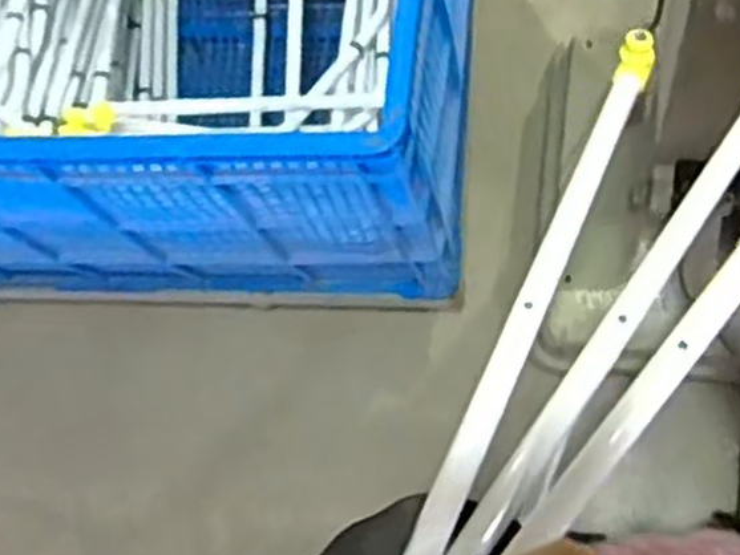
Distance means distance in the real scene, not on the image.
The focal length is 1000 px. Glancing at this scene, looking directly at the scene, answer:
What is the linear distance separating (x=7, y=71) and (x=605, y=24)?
964 mm

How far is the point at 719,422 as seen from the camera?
1.445 meters

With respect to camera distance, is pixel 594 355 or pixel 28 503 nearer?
pixel 594 355

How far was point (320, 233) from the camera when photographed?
126.8 centimetres

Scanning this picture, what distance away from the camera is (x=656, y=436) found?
4.818ft

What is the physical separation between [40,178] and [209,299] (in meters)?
0.471

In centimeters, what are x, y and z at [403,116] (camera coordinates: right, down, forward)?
(3.6, -16.1, 99.6)

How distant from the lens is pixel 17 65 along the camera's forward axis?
1.388m

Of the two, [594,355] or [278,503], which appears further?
[278,503]

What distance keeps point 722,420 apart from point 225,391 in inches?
30.63

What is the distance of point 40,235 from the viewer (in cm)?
134.5

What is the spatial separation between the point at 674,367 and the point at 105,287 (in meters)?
1.238

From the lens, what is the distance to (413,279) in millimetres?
1436

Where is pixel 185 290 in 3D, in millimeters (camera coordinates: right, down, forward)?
(-261, 17, 1545)

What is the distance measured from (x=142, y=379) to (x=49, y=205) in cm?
49.1

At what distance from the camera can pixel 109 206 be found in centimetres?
119.4

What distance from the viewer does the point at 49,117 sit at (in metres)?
1.457

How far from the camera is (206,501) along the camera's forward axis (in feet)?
5.279

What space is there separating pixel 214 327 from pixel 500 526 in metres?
1.255

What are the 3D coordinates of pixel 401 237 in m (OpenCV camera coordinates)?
(0.045, -0.052, 1.290)
